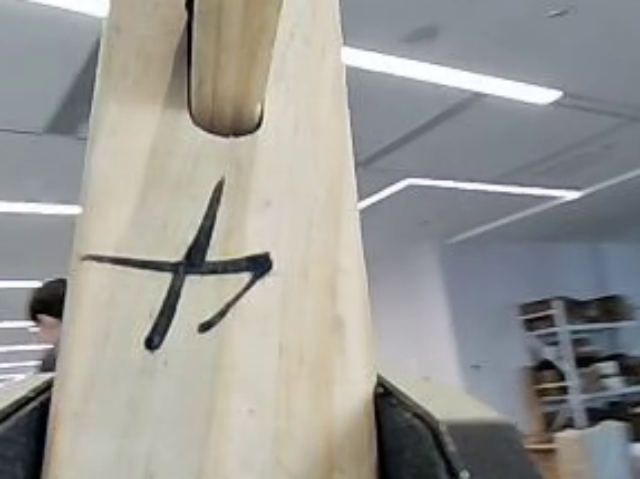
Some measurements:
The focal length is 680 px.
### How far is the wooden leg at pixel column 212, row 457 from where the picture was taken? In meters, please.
approximately 0.07 meters

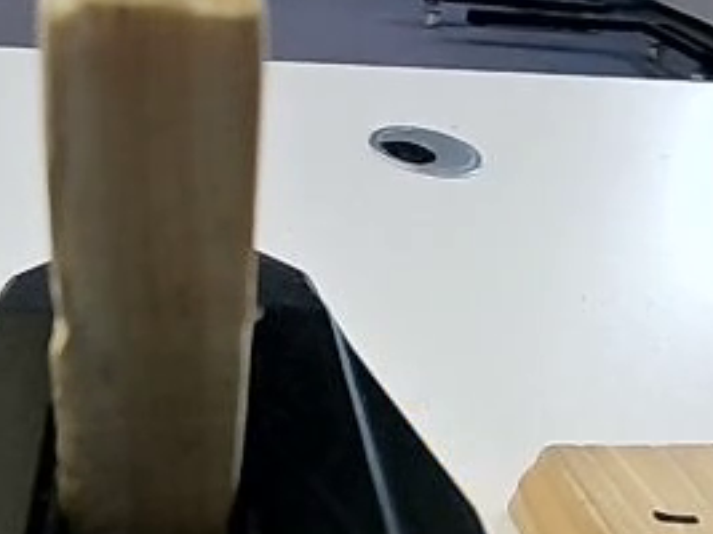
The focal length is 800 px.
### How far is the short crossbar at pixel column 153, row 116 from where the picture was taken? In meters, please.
approximately 0.05 meters

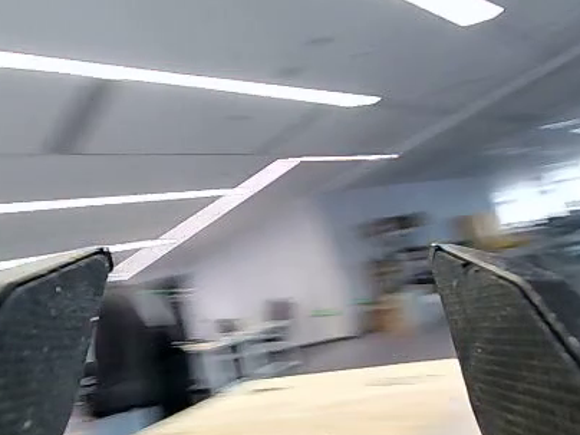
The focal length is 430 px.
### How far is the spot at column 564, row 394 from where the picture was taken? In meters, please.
approximately 0.06 meters

